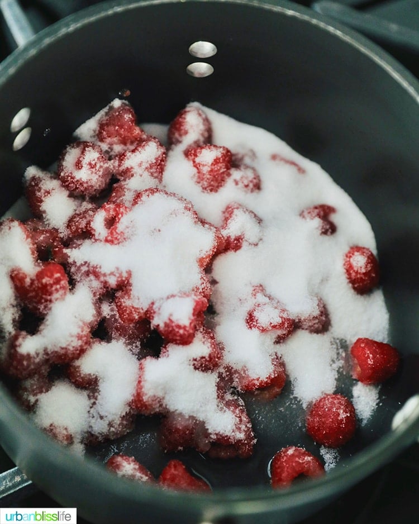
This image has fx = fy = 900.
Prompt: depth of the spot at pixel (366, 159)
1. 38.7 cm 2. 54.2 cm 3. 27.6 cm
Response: 1. 38.7 cm

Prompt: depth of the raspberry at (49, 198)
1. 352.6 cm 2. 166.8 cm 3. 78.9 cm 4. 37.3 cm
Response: 4. 37.3 cm

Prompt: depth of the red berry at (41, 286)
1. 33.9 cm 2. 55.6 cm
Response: 1. 33.9 cm

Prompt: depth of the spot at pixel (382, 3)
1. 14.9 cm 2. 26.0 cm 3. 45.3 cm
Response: 3. 45.3 cm

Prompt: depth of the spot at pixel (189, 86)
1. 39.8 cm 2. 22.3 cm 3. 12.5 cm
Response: 1. 39.8 cm

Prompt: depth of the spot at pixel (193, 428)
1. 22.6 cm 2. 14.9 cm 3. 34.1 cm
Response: 3. 34.1 cm

